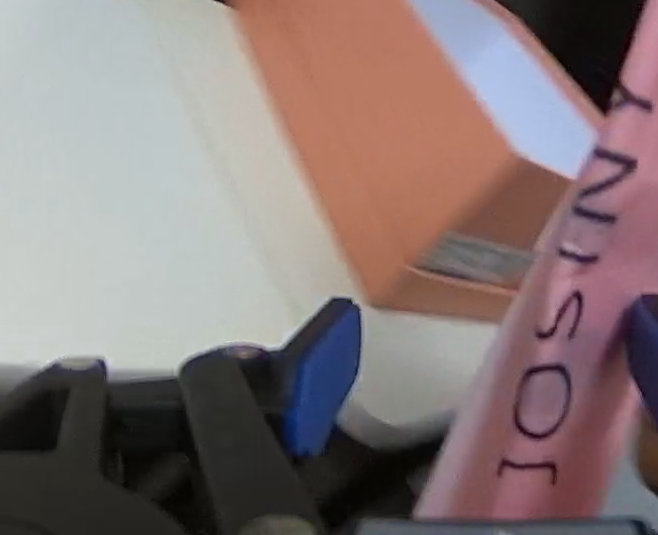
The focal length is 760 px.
depth of the open orange cardboard box at [389, 118]
Write numbers in words.

forty-four centimetres

depth of the spot at [389, 443]
Write numbers in words.

thirty-six centimetres

depth of the spot at [349, 48]
Write numbers in words.

forty-seven centimetres

depth of the spot at [208, 326]
Write numbers in words.

thirty-three centimetres

depth of the spot at [264, 182]
Write numbers in words.

forty-four centimetres

depth of the spot at [95, 42]
Write numbers in words.

forty-one centimetres

Now determine: the spot at [516, 392] or the spot at [336, 289], which is farther from the camera?

the spot at [336, 289]

Can you estimate how far the open orange cardboard box at [389, 118] is from the spot at [349, 48]? Write numbers in words.

seven centimetres

